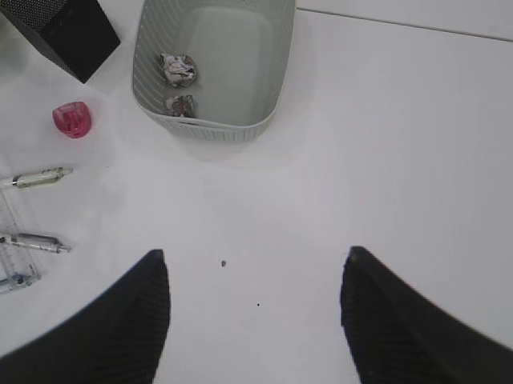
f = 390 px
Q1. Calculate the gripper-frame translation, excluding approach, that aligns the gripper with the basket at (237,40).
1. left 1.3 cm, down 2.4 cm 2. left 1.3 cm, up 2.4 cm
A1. 2.

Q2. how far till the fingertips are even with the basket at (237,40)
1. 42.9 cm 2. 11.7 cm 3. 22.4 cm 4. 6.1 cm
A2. 1.

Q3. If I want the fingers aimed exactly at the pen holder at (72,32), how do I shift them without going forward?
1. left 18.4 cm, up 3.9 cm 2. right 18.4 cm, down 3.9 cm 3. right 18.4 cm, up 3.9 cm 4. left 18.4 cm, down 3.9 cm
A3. 1.

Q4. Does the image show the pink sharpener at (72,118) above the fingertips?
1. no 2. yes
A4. 2.

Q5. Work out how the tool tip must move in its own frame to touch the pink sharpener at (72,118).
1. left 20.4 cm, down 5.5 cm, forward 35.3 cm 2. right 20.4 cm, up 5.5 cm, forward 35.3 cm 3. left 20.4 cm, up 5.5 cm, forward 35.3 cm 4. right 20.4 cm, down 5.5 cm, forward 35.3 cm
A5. 1.

